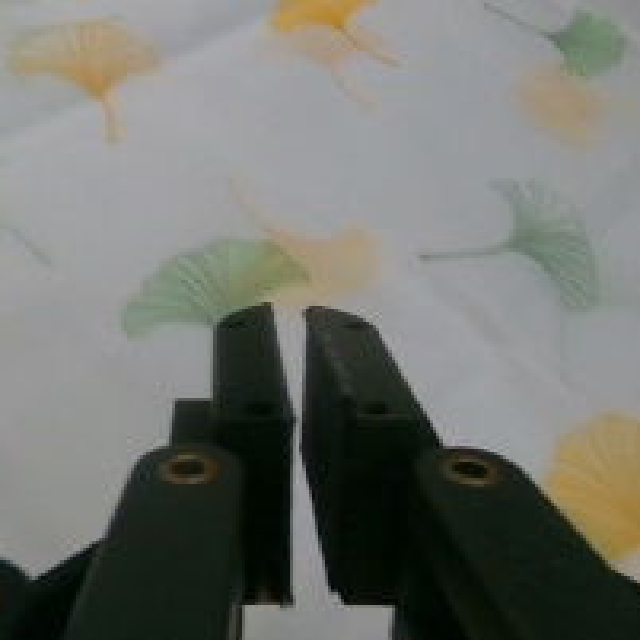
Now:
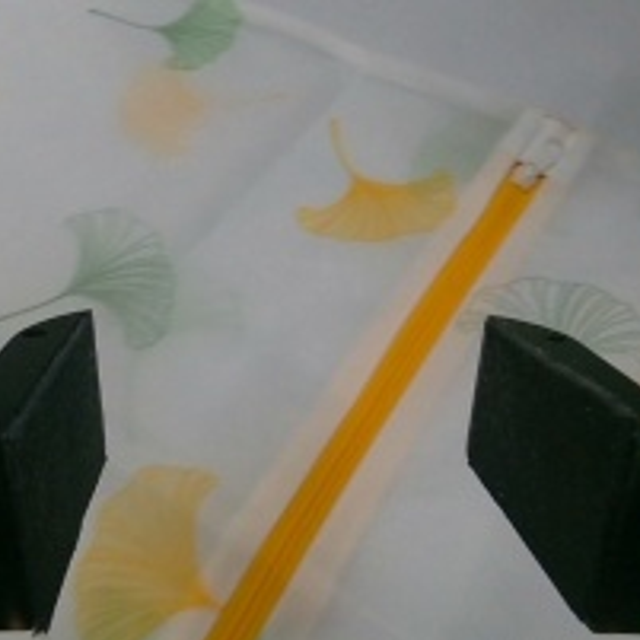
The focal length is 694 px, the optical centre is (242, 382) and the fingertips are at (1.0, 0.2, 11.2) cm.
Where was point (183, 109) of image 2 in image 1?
[579, 110]
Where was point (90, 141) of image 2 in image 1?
[500, 120]
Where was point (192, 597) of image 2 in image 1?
out of view
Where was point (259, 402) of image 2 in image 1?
out of view
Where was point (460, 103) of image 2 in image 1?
out of view
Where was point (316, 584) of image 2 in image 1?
out of view
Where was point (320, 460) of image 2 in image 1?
out of view
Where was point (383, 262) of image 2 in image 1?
out of view
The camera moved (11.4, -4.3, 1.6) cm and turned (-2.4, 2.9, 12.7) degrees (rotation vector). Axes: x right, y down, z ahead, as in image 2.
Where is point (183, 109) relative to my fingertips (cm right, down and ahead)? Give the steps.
In image 1: (579, 110)
Lens distortion: small
Without the rotation = (579, 110) rotated by (2.4, -2.9, -12.7) degrees = (472, 18)
Shift in x = 472 - 183 = 289 px
Pixels from centre = 472 - 242 = 230 px
Depth = (focal length * move right - pixels from centre * move ahead) / shift = (694 * 11.4 - 230 * 1.6) / 289 = (7911.6 - 368) / 289 = 7543.6 / 289 = 26.1 cm
Right of the camera = (x - centre x) * depth / focal length = (183 - 242) * 26.1 / 694 = -2.2 cm
Down from the camera = (y - centre y) * depth / focal length = (109 - 382) * 26.1 / 694 = -10.3 cm
Offset = (right, down, depth) - fingertips = (-2.2, -10.3, 26.1) - (1.0, 0.2, 11.2) = (-3.2, -10.5, 14.9) cm
Between the fingers? no
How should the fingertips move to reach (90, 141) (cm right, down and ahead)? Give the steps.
In image 1: (500, 120)
Lens distortion: small
Without the rotation = (500, 120) rotated by (2.4, -2.9, -12.7) degrees = (399, 44)
Shift in x = 399 - 90 = 309 px
Pixels from centre = 399 - 242 = 157 px
Depth = (focal length * move right - pixels from centre * move ahead) / shift = (694 * 11.4 - 157 * 1.6) / 309 = (7911.6 - 251.2) / 309 = 7660.4 / 309 = 24.8 cm
Right of the camera = (x - centre x) * depth / focal length = (90 - 242) * 24.8 / 694 = -5.4 cm
Down from the camera = (y - centre y) * depth / focal length = (141 - 382) * 24.8 / 694 = -8.6 cm
Offset = (right, down, depth) - fingertips = (-5.4, -8.6, 24.8) - (1.0, 0.2, 11.2) = (-6.4, -8.8, 13.6) cm
Between the fingers? no
